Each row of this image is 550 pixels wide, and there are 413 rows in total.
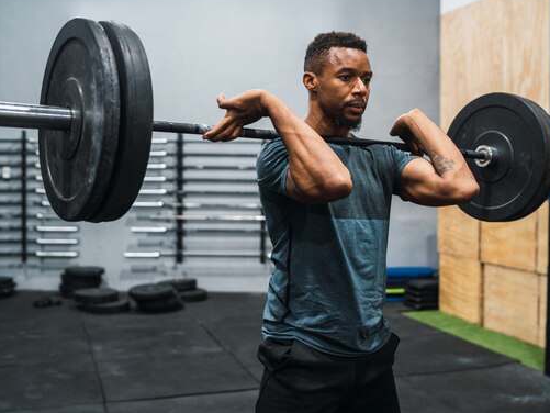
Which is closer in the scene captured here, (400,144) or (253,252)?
(400,144)

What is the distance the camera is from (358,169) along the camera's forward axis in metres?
1.44

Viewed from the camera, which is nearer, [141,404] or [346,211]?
[346,211]

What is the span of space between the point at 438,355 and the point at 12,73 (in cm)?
408

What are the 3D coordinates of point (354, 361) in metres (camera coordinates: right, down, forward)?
(0.17, 0.33, 1.38)

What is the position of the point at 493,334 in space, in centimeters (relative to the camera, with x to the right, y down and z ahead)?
(139, 81, 416)

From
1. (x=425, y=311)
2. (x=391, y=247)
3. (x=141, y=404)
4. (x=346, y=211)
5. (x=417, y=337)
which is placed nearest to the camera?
(x=346, y=211)

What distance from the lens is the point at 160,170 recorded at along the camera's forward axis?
5621 millimetres

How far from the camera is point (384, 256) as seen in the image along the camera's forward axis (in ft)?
4.78

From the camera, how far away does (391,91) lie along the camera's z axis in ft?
19.1

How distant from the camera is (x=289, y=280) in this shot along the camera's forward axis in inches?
54.7

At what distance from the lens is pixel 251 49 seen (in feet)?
18.6

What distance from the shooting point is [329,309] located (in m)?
1.37

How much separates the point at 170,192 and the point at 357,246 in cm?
427

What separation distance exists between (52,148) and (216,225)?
4192 millimetres

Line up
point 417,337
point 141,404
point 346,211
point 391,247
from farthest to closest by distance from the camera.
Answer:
point 391,247
point 417,337
point 141,404
point 346,211

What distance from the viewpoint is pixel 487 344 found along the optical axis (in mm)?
3929

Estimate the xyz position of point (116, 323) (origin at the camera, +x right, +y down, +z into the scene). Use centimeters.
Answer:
(-108, 80, 451)

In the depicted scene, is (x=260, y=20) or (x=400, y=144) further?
(x=260, y=20)

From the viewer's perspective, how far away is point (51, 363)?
11.6 feet

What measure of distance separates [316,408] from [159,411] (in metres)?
1.65

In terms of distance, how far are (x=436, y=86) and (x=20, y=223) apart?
3.84 m

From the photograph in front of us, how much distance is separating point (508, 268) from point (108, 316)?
9.04 feet
